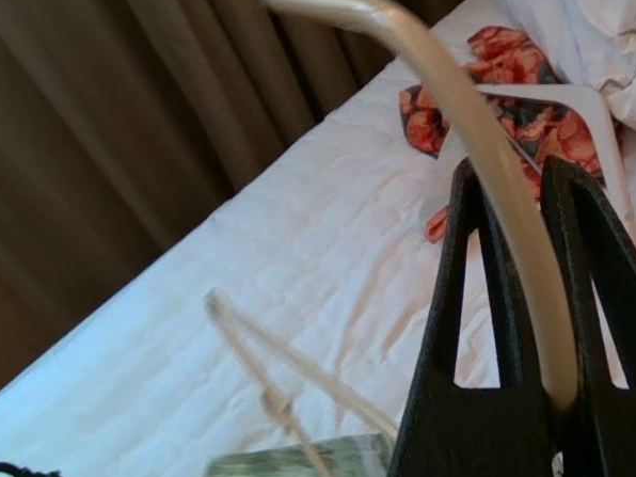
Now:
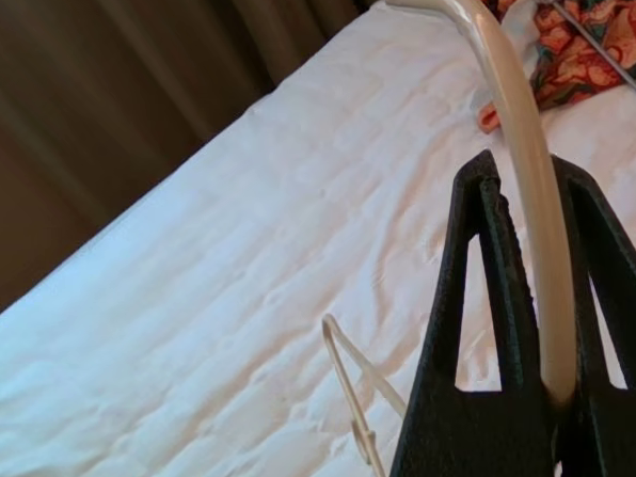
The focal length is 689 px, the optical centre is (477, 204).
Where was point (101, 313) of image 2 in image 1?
[67, 421]
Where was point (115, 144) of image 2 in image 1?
[70, 241]
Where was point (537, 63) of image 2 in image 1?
hidden
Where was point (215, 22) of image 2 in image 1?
[172, 122]
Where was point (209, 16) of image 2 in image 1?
[167, 117]
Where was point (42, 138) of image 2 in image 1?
out of view
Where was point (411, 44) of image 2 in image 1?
[363, 155]
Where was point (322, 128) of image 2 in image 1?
[281, 236]
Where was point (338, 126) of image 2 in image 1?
[296, 234]
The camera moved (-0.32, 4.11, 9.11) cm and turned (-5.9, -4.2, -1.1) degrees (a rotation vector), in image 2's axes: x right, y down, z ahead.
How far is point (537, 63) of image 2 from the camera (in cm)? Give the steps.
Same point in image 1: hidden, so can't triangulate
Depth ≈ 86.0 cm
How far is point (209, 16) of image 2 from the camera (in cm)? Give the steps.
Same point in image 1: (167, 117)
Lens distortion: small
Without the rotation = (167, 117) rotated by (5.9, 4.2, 1.1) degrees = (223, 42)
Disparity in y = 42 - 16 = 26 px
Pixels from centre = 42 - 204 = -162 px
Depth = (focal length * move down - pixels from centre * move ahead) / disparity = (689 * 4.11 - (-162) * 9.11) / 26 = (2831.79 - (-1475.82)) / 26 = 4307.61 / 26 = 165.7 cm
